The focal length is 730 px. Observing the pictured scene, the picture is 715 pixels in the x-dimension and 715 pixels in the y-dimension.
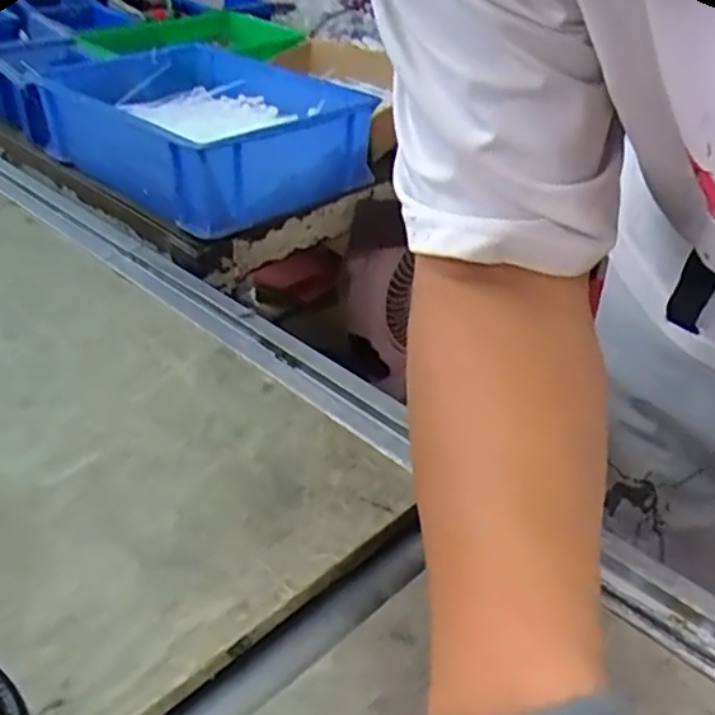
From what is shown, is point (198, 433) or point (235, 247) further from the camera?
point (235, 247)

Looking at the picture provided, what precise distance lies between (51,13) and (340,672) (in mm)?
873

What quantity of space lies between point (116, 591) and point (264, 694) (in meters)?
0.085

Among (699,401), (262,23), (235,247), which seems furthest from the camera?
(262,23)

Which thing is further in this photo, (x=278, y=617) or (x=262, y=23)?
(x=262, y=23)

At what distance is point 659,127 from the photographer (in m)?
0.300

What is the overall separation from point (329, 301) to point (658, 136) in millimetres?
711

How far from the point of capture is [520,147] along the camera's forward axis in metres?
0.297

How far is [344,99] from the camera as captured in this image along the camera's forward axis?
2.143 ft

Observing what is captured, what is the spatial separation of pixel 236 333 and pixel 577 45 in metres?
0.300

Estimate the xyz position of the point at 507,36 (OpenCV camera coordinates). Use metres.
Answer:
(0.057, -0.122, 0.277)

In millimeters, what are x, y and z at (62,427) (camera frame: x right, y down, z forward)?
(-175, 42, 437)

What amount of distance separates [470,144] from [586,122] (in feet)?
0.158

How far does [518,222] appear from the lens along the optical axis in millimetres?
314

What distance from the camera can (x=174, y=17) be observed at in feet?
3.158

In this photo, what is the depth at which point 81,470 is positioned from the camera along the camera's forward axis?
1.324 ft

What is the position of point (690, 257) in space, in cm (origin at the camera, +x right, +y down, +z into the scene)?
(22.0, -6.6, 48.4)

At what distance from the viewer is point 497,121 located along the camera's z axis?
293 mm

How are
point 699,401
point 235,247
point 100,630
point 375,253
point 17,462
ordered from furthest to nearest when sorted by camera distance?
point 375,253 > point 235,247 > point 699,401 > point 17,462 > point 100,630

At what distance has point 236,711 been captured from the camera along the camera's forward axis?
315mm

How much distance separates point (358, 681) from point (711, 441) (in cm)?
35.6

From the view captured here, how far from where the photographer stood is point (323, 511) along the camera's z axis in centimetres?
37.9
